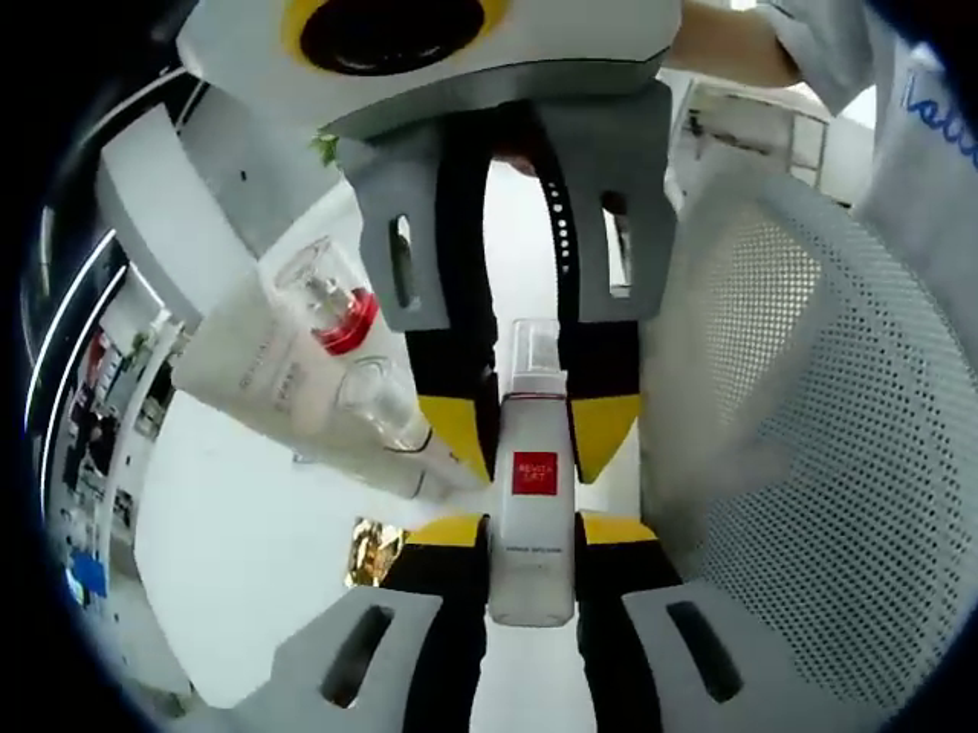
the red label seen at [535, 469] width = 15 millimeters
